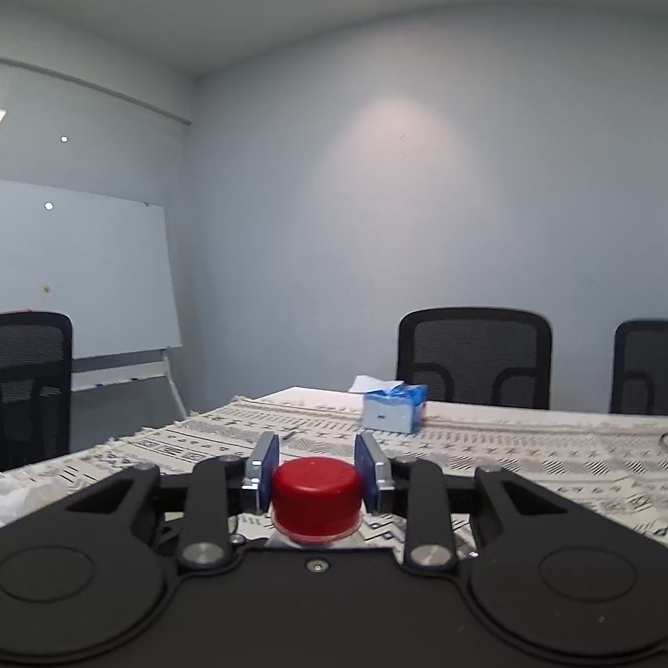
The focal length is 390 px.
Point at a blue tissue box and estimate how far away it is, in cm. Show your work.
Position in the image: (394, 409)
Opposite edges: (362, 406), (423, 410)
Size in pixels = √((423 - 362)² + (410 - 406)²) = 61 px
Physical size ≈ 11.9 cm
Distance = focal length × physical size / size in pixels = 390 × 11.9 / 61 = 76.1 cm
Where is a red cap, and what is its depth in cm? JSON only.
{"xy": [316, 490], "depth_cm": 11.0}
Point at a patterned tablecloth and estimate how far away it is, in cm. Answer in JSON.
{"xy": [520, 459], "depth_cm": 54.5}
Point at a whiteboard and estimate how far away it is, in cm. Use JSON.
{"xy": [36, 270], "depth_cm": 142.9}
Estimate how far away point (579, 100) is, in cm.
119.3
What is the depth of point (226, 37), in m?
1.840
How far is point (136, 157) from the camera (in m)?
1.999
